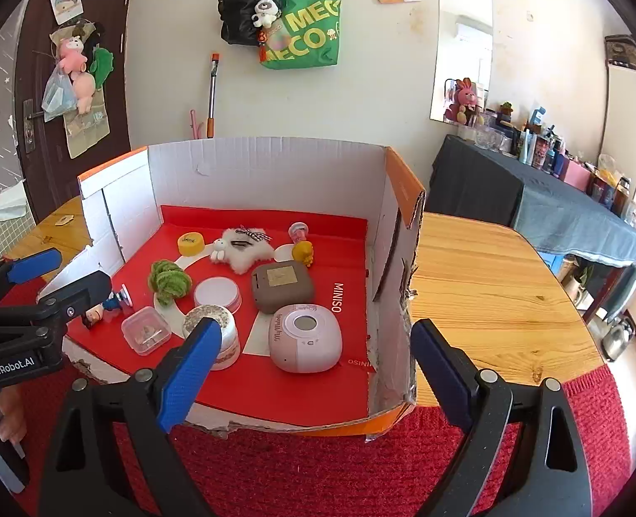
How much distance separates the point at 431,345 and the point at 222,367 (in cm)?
12.7

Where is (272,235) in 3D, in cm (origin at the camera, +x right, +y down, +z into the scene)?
(-4.9, -2.5, 27.8)

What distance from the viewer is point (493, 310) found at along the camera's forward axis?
210 millimetres

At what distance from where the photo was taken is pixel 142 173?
0.784 ft

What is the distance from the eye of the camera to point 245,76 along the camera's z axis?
38.38 inches

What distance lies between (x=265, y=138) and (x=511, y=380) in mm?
313

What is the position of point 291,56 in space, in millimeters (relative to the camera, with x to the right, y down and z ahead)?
(-102, -809, 798)

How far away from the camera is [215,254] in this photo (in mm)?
233

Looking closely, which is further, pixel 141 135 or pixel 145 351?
pixel 141 135

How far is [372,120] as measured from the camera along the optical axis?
105.8 centimetres

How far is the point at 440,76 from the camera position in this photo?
0.866m

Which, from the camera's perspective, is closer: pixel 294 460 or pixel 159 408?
pixel 159 408

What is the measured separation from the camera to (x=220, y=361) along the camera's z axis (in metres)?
0.144

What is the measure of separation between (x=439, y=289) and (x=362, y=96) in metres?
1.082

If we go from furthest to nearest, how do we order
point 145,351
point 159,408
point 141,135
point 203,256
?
1. point 141,135
2. point 203,256
3. point 145,351
4. point 159,408

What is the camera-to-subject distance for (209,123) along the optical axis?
105.2 centimetres

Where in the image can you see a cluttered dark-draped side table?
(538,201)

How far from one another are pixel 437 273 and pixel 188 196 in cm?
29.6
